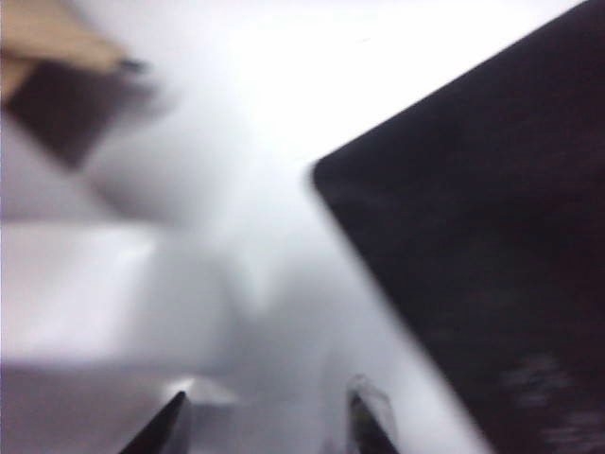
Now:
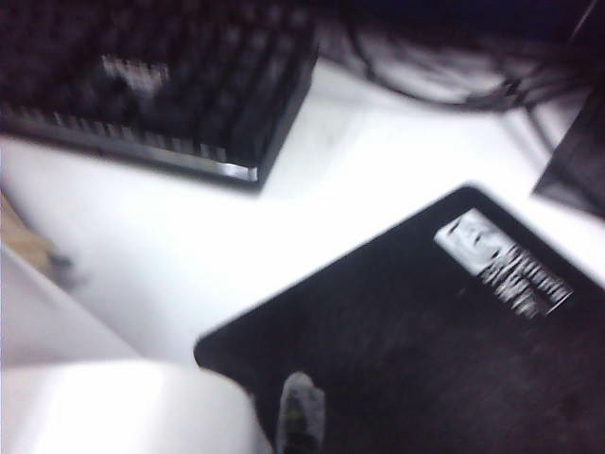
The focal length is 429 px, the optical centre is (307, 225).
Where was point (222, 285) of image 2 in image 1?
[337, 100]
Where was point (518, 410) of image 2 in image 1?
out of view
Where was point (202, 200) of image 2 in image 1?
out of view
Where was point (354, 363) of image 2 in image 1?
[538, 187]
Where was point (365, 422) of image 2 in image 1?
[562, 263]
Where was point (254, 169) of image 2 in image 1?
out of view
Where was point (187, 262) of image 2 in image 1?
[289, 76]
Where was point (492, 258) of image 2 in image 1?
out of view
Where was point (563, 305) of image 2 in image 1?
out of view
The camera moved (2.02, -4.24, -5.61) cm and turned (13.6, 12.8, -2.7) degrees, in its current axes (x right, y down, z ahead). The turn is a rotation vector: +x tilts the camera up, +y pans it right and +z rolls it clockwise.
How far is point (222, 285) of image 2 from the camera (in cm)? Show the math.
Same point in image 1: (337, 100)
Lens distortion: small
Corrected for the turn = (337, 100) rotated by (-13.6, -12.8, 2.7) degrees = (244, 204)
Disparity in y = 204 - 285 = -81 px
Pixels from centre = 204 - 225 = -21 px
Depth = (focal length * move down - pixels from centre * move ahead) / disparity = (429 * (-4.24) - (-21) * (-5.61)) / (-81) = (-1818.96 - 117.81) / (-81) = -1936.77 / (-81) = 23.9 cm
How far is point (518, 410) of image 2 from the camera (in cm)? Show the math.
Same point in image 1: out of view, so can't triangulate
Depth ~ 20.3 cm
